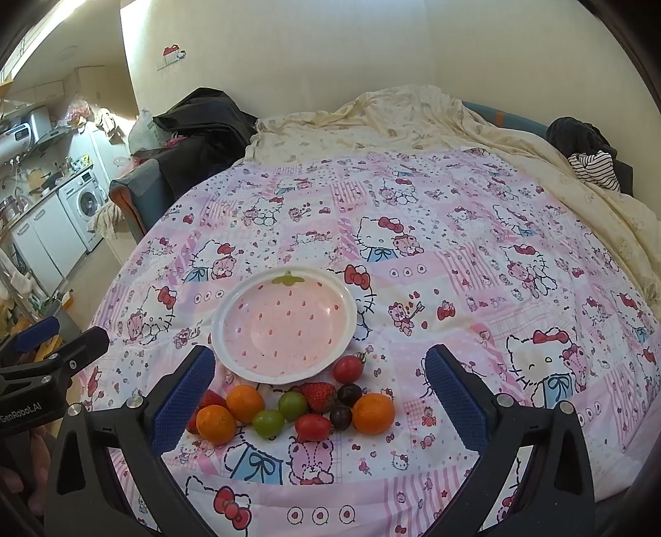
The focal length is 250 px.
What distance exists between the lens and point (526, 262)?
0.33m

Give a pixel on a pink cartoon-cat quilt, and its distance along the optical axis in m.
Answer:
[455, 256], 0.367 m

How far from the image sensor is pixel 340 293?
36.0cm

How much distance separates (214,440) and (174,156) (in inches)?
32.06

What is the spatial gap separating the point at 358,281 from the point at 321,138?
97.8cm

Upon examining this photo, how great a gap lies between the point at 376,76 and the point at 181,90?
1.23 metres

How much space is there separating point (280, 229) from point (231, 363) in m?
0.32

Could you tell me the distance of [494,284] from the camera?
31.5 cm

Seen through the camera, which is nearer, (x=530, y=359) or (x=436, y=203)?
(x=530, y=359)

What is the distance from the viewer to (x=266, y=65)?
112.3cm

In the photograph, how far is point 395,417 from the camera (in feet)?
0.74

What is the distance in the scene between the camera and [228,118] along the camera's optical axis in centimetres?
106.2

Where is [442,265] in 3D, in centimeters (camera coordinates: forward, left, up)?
(36.2, -18.9, 1.4)

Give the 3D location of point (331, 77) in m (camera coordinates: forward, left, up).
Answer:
(1.216, -0.068, 1.211)

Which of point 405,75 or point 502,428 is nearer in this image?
point 502,428

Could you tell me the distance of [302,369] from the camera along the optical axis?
28.9cm

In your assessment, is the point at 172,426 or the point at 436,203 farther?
the point at 436,203

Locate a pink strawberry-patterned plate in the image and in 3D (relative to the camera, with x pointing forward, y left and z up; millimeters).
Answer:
[284, 326], at (351, 51, -73)

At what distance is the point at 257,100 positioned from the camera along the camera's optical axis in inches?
50.51
